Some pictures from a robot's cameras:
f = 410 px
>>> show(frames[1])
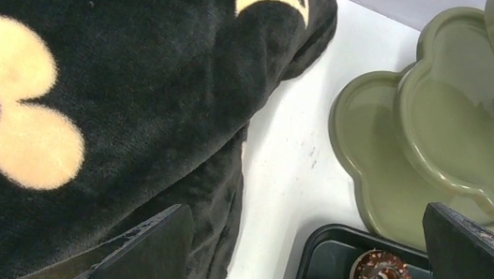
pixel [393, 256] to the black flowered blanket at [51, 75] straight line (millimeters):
362
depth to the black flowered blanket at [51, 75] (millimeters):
246
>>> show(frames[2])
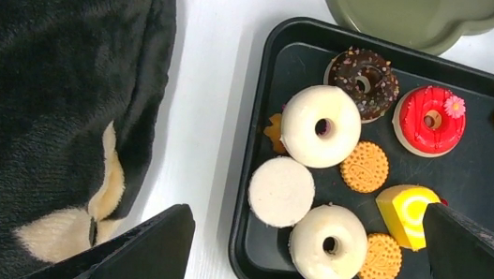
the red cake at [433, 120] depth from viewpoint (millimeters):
378
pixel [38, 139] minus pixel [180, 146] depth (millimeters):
-161
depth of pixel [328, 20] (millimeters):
389
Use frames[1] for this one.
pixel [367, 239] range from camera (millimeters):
433
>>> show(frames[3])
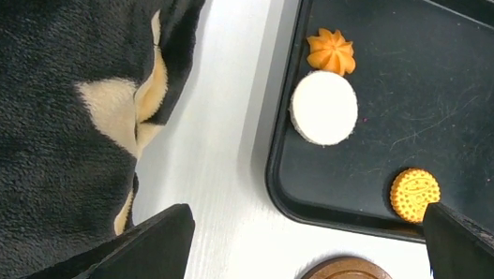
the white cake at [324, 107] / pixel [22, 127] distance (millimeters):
212
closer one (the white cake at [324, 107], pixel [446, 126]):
white cake at [324, 107]
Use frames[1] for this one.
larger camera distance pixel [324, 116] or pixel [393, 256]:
pixel [324, 116]
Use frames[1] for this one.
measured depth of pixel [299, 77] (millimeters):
518
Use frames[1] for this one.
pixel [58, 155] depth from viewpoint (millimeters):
238
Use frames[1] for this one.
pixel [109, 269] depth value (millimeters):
91
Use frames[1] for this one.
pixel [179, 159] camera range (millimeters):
278
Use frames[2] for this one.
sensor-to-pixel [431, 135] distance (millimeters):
356
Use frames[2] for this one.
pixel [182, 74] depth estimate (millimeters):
362
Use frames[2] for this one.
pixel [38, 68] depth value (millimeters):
200
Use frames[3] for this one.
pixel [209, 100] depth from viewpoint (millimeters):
325
